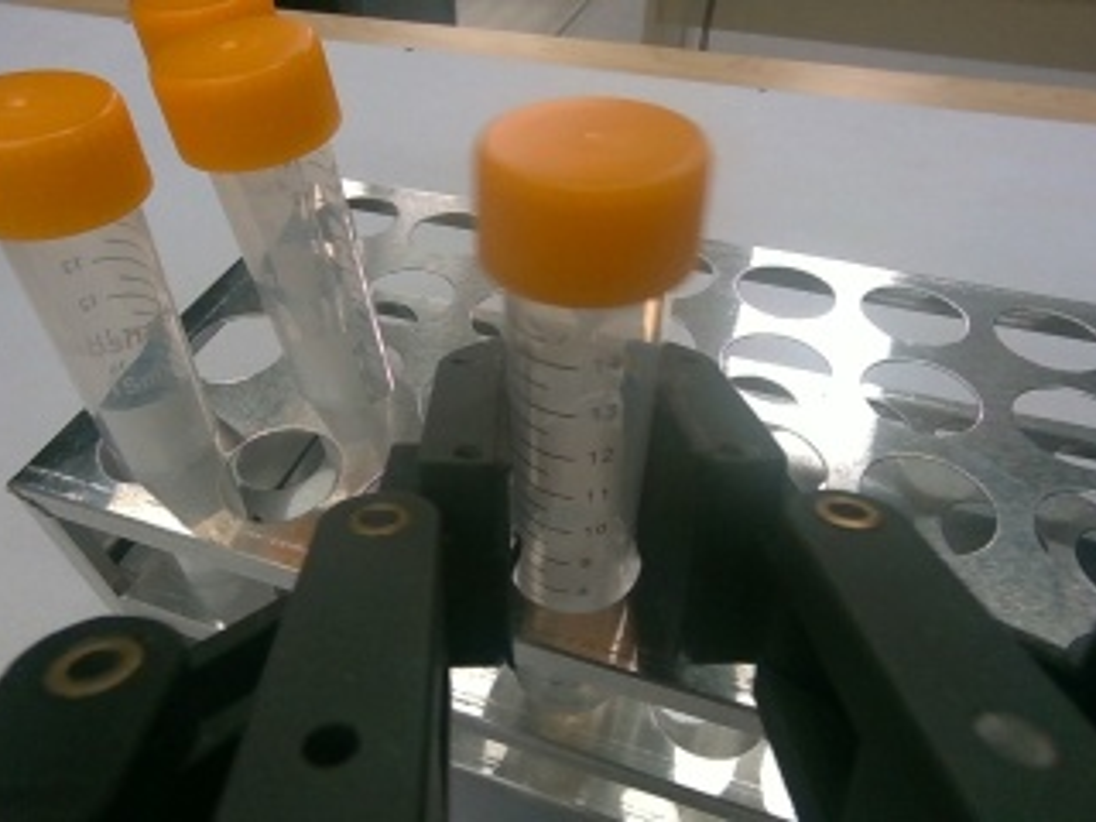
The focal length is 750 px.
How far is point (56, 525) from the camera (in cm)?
12.0
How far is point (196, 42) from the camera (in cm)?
9.0
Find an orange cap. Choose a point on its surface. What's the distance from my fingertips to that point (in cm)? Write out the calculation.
Where the fingertips would meet: pixel (575, 454), depth ≈ 11.2 cm
Orange cap: pixel (29, 145), depth ≈ 7.6 cm
Ahead = object depth - fingertip depth = 7.6 - 11.2 = -3.6 cm
Right of the fingertips ≈ -5.9 cm
Down from the fingertips ≈ -3.4 cm
Total distance = √(ahead² + right² + down²) = √((-3.6)² + (-5.9)² + (-3.4)²) = 7.7 cm
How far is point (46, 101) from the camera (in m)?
0.08
